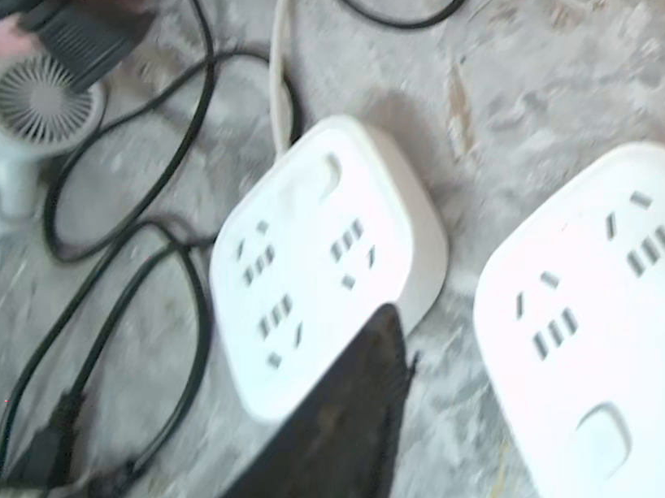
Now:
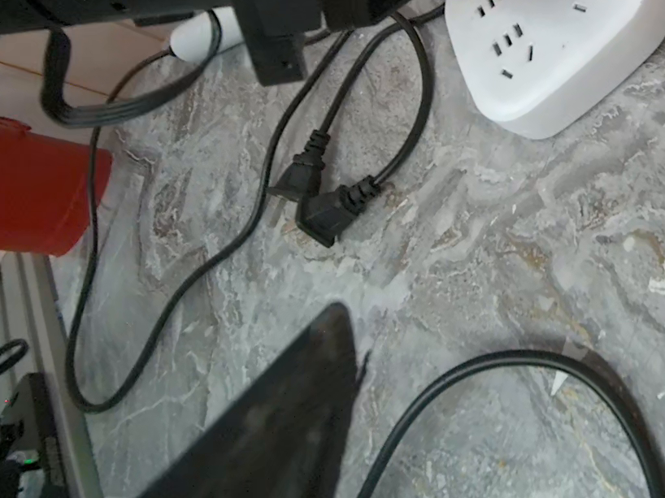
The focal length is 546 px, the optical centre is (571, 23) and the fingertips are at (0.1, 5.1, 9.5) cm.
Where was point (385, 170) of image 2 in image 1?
[150, 445]
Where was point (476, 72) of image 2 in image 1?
[242, 356]
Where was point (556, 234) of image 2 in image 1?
out of view
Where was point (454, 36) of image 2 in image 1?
[220, 304]
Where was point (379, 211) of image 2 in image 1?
out of view
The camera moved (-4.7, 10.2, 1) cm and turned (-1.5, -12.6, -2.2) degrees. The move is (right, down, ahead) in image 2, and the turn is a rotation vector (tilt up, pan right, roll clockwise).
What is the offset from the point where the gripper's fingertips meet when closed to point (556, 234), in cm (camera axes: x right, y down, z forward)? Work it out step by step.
Same point in image 1: out of view, so can't triangulate
Depth by eye ≈ 23.0 cm
Right of the camera ≈ -0.6 cm
Down from the camera ≈ 8.3 cm
Offset = (right, down, depth) - fingertips = (-0.6, 8.3, 23.0) - (0.1, 5.1, 9.5) = (-0.7, 3.2, 13.5) cm
Is that point where the fingertips would close? no
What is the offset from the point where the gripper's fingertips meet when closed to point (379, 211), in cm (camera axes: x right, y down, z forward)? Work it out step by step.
Same point in image 1: out of view, so can't triangulate
Depth by eye ≈ 29.2 cm
Right of the camera ≈ -10.3 cm
Down from the camera ≈ 9.4 cm
Offset = (right, down, depth) - fingertips = (-10.3, 9.4, 29.2) - (0.1, 5.1, 9.5) = (-10.4, 4.3, 19.7) cm
Is that point where the fingertips would close? no
